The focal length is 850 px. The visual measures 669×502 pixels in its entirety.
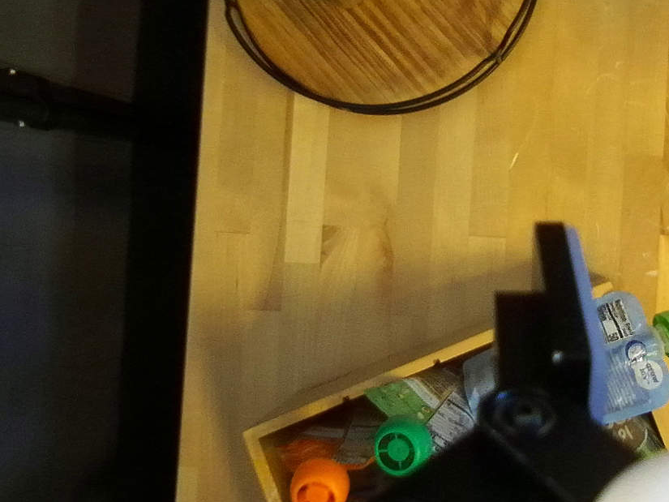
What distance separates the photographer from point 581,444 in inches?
3.89

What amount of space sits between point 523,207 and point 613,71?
0.399 feet

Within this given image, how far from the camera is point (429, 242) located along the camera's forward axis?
0.643m

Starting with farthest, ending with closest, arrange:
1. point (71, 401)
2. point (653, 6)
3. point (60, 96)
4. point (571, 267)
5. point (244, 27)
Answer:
point (71, 401), point (60, 96), point (244, 27), point (653, 6), point (571, 267)

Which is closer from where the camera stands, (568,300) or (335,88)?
(568,300)

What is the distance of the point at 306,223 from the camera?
66.5 cm

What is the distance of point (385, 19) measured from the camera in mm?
618

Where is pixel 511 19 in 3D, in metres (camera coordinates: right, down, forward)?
(0.128, -0.168, 0.597)

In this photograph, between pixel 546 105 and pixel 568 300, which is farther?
pixel 546 105

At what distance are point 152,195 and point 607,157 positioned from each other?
1.628 feet

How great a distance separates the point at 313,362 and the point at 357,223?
4.37 inches

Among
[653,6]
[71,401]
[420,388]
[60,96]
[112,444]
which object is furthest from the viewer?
[112,444]

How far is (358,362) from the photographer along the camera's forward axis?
65.9 centimetres

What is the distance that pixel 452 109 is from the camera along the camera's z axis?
635mm

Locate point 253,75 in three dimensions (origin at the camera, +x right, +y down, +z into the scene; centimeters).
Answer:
(-6.1, -13.6, 67.0)

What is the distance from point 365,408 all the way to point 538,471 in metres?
0.501

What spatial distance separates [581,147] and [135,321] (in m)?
0.505

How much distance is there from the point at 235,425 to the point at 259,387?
35 millimetres

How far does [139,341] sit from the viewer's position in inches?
36.10

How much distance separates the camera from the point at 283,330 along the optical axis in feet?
2.205

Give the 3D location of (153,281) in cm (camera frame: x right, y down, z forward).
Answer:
(-18.3, 3.0, 92.7)

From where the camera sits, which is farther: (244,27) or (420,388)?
(244,27)

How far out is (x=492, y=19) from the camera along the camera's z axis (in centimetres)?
60.1
